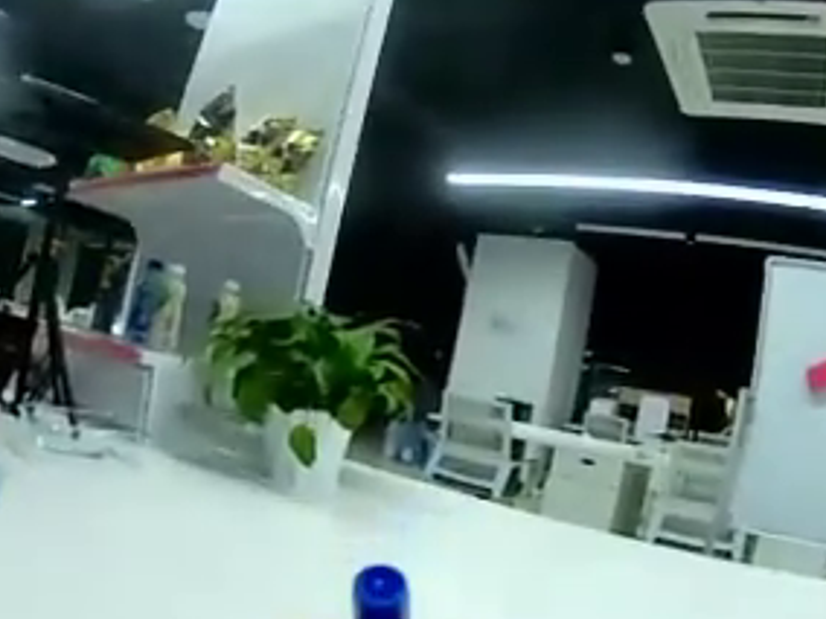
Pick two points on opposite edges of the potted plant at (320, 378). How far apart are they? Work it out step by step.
Real size ≈ 29.7 cm
Edge pixels: (250, 420), (396, 335)
Apparent size = √((396 - 250)² + (420 - 335)²) = 169 px
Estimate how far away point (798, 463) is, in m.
1.04
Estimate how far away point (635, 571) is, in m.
0.79
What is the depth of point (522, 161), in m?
4.27
